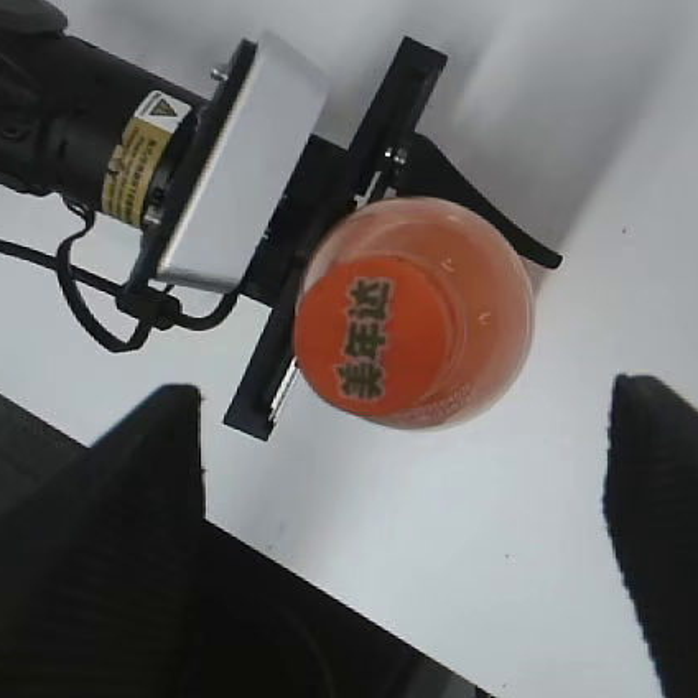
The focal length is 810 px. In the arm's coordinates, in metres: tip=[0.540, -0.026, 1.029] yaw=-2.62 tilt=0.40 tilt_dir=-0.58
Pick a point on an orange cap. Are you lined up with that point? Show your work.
Orange cap: pixel (376, 335)
Going straight down, the gripper lands at: (433, 400)
Error right in the image ≈ -0.011 m
Error up in the image ≈ 0.012 m
Image right, in the arm's axes = (cos(yaw), sin(yaw)) = (cos(-2.62), sin(-2.62)) = (-0.867, -0.498)
Image up, in the arm's axes = (-sin(yaw), cos(yaw)) = (0.498, -0.867)
Move = error right * image right + error up * image up = -0.011 * (-0.867, -0.498) + 0.012 * (0.498, -0.867) = (0.016, -0.005) m
Target = tip + move = (0.540, -0.026) + (0.016, -0.005) = (0.556, -0.031) m
Distance to move = sqrt(0.016^2 + (-0.005)^2) = 0.017 m
Lined up (within 0.02 m)? 0.017 < 0.02, so yes
